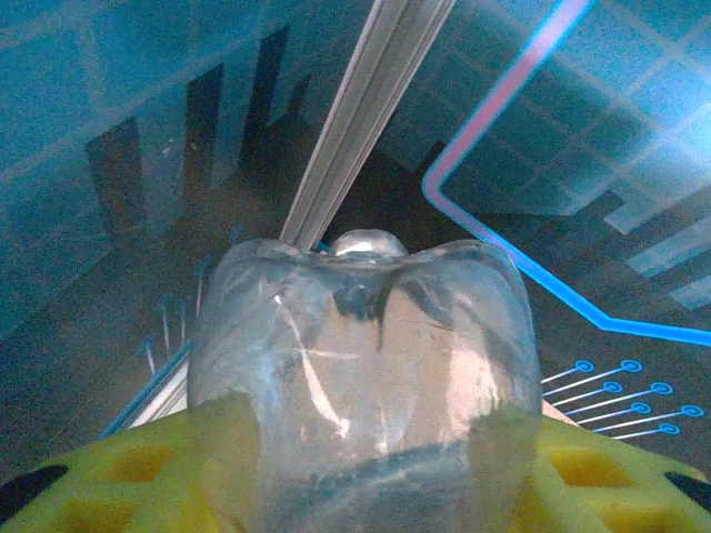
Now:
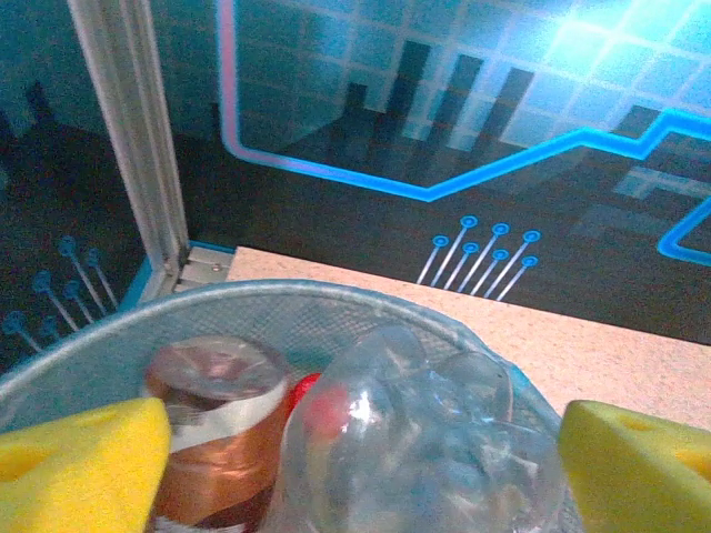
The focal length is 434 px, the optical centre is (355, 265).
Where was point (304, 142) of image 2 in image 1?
[509, 218]
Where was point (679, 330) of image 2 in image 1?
out of view
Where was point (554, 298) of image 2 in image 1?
hidden
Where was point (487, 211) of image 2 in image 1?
[660, 367]
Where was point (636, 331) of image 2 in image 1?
out of view
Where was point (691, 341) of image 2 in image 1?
out of view
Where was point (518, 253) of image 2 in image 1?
[662, 416]
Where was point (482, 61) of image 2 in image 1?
out of view
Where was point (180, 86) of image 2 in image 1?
[416, 110]
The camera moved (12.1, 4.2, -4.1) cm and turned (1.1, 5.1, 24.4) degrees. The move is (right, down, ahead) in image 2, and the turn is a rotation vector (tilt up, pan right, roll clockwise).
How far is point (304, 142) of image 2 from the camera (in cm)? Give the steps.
In image 1: (509, 218)
Lens distortion: small
With the camera's turn undone = (509, 218) rotated by (-1.1, -5.1, -24.4) degrees = (437, 177)
Parallax in x = 437 - 304 = 133 px
Pixels from centre = 437 - 355 = 82 px
Depth = (focal length · move right - pixels from centre · move ahead) / parallax = (434 · 12.1 - 82 · (-4.1)) / 133 = (5251.4 - (-336.2)) / 133 = 5587.6 / 133 = 42.0 cm
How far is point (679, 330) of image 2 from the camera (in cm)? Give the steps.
In image 1: out of view, so can't triangulate
Depth by eye ≈ 58.1 cm
